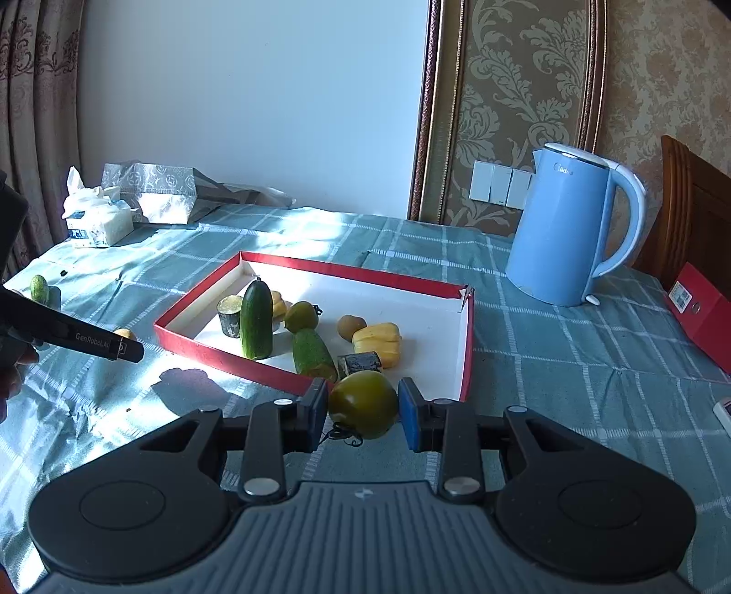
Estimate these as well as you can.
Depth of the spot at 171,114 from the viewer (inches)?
I'd estimate 30.5 in.
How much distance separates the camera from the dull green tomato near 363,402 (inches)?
Roughly 5.2 in.
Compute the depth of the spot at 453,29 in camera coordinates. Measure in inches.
Looks like 20.4 in.
